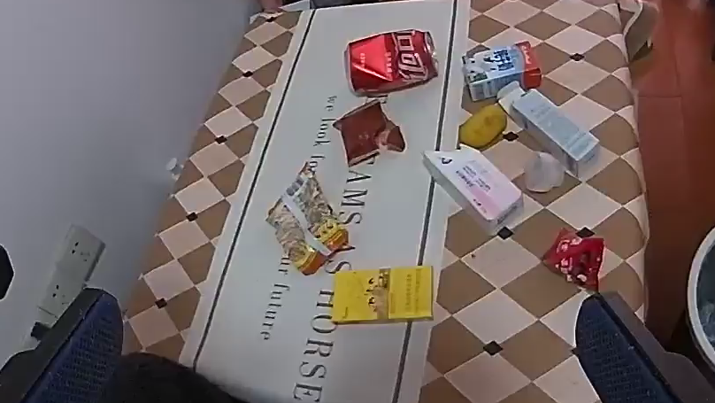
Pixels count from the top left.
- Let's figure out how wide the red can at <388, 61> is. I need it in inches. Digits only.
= 2.8
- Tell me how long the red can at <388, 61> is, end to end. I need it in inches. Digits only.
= 4.0
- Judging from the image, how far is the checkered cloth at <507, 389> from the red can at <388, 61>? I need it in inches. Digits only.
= 15.1
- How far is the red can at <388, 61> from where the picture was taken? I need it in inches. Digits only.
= 25.1
